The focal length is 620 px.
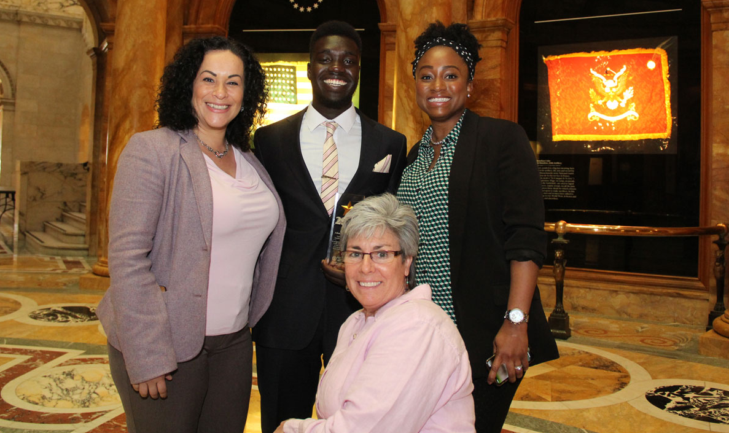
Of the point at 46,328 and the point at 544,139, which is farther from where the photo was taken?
the point at 544,139

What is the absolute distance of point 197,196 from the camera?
2.00 metres

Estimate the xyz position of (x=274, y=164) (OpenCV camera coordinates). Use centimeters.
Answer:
(-37, -22, 258)

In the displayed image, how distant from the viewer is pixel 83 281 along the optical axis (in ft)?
27.0

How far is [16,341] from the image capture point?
5.42 meters

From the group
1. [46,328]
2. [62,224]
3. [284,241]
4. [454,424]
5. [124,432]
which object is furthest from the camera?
[62,224]

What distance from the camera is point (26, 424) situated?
142 inches

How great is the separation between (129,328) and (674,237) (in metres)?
7.24

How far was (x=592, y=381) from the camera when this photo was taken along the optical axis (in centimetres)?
476

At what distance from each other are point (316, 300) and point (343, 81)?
0.93 m

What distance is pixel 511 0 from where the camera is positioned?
806 centimetres

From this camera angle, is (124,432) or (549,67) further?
(549,67)

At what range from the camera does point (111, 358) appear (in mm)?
2016

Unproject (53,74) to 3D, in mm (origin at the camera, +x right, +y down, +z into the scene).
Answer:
(-10240, -4685, 20343)

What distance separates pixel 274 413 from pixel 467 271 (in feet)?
3.45

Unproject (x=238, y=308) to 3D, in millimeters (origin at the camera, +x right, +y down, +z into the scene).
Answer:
(-441, 323, 2166)

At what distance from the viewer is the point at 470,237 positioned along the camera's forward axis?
2.06m

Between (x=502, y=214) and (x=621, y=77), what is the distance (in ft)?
22.1

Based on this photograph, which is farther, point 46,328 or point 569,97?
point 569,97

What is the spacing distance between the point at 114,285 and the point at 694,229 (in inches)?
237

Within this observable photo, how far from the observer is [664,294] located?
24.2 ft

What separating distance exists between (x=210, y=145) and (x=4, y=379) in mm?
3262

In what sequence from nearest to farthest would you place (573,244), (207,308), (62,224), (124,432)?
1. (207,308)
2. (124,432)
3. (573,244)
4. (62,224)
